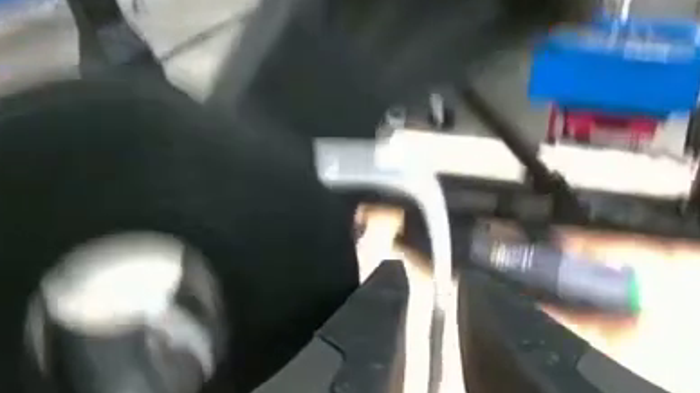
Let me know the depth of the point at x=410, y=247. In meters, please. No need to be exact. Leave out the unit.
0.55
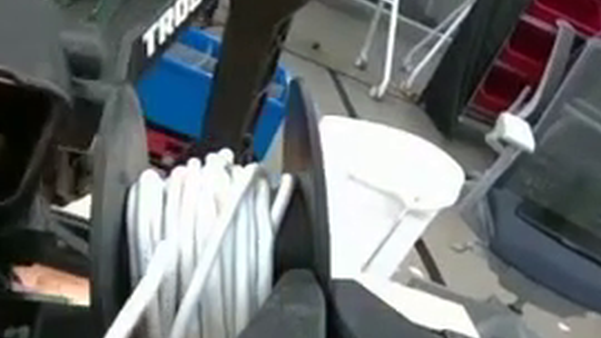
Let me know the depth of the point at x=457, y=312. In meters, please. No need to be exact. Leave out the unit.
0.94
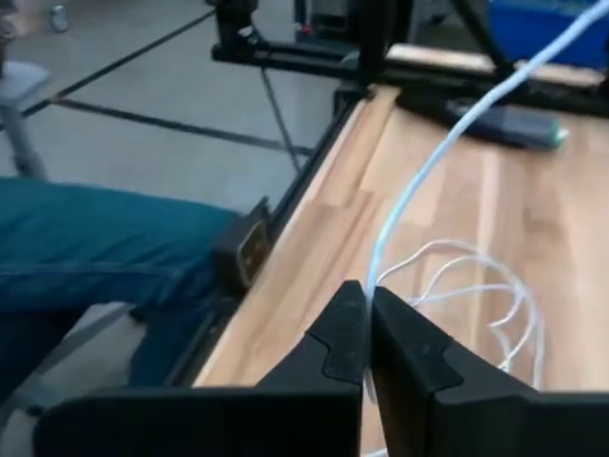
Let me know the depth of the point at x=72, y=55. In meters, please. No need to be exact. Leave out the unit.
2.70
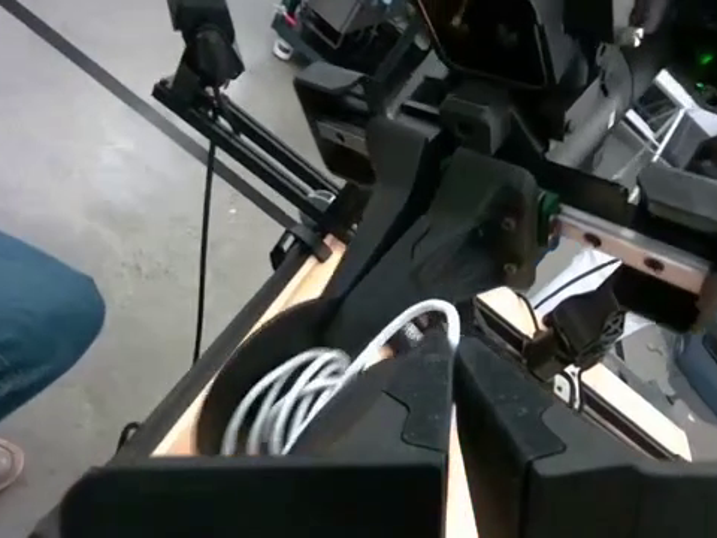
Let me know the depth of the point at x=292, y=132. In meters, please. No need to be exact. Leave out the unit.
2.12
